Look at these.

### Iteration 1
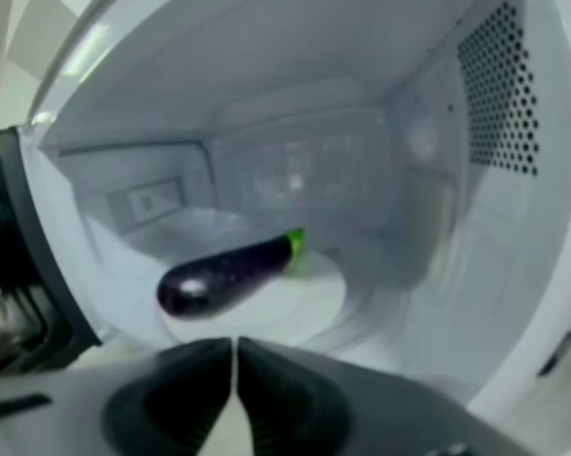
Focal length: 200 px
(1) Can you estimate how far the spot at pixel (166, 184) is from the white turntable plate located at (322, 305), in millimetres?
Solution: 246 millimeters
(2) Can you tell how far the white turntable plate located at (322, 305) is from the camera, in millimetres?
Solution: 160 millimeters
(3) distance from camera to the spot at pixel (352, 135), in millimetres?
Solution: 258 millimeters
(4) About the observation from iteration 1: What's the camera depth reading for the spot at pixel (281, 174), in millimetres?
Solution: 307 millimeters

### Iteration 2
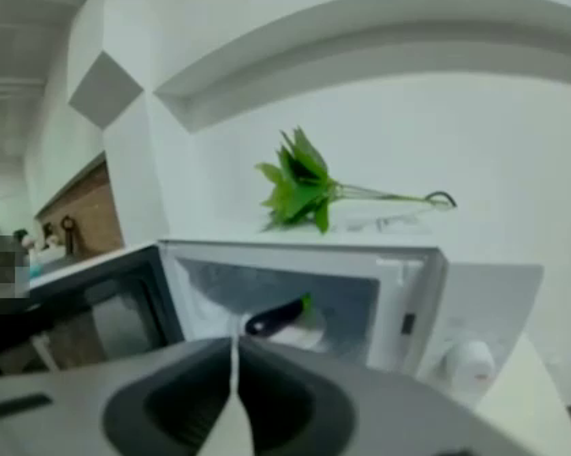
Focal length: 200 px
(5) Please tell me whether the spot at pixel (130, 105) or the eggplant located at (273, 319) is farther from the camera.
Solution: the spot at pixel (130, 105)
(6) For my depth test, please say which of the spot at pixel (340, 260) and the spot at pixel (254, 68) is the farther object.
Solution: the spot at pixel (254, 68)

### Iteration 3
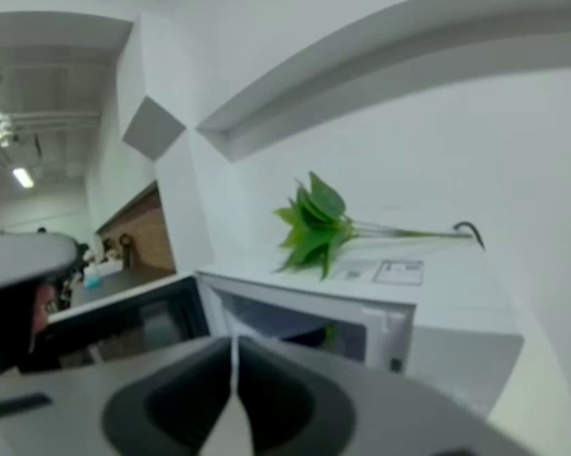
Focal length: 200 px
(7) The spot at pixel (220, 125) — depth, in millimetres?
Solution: 751 millimeters
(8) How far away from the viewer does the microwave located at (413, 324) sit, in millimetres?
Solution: 126 millimeters
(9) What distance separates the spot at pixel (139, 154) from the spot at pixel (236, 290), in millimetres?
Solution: 1392 millimeters
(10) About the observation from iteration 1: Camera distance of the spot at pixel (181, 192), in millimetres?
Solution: 285 millimeters
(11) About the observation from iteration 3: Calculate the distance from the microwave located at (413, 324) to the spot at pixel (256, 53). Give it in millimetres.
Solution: 678 millimeters
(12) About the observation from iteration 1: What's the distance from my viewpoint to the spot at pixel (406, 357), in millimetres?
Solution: 111 millimeters
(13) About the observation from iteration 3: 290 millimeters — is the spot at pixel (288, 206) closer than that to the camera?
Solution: no
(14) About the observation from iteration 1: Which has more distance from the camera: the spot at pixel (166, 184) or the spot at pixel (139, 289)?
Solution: the spot at pixel (166, 184)
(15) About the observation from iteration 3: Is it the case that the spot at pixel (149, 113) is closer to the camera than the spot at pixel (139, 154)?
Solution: yes
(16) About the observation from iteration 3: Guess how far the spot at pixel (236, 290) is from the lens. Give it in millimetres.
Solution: 288 millimeters
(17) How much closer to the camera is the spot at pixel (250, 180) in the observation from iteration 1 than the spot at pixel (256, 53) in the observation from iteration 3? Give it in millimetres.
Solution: 163 millimeters
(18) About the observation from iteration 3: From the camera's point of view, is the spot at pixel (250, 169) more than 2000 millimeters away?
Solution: no
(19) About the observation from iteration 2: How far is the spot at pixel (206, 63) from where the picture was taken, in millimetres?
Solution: 492 millimeters
